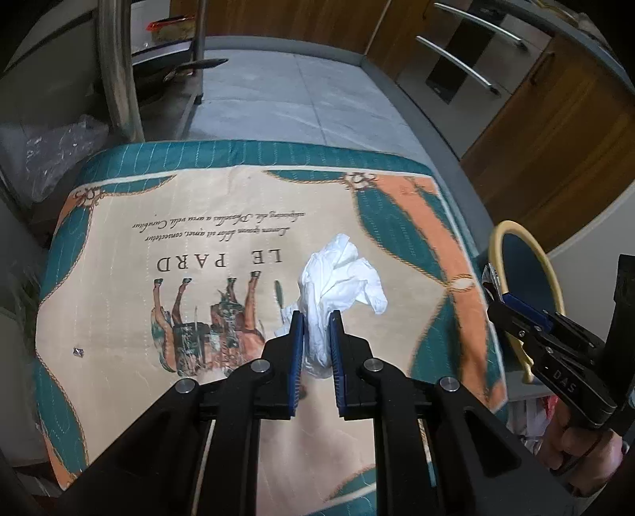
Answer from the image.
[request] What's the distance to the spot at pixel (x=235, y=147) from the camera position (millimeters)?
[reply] 251 mm
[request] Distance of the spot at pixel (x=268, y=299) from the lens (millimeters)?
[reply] 191 mm
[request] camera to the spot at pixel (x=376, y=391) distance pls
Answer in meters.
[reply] 0.067 m
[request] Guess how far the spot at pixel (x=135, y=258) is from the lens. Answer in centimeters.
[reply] 17.1 cm
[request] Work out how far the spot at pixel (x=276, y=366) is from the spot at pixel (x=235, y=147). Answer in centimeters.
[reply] 25.3 cm
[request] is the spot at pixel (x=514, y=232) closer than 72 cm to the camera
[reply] yep
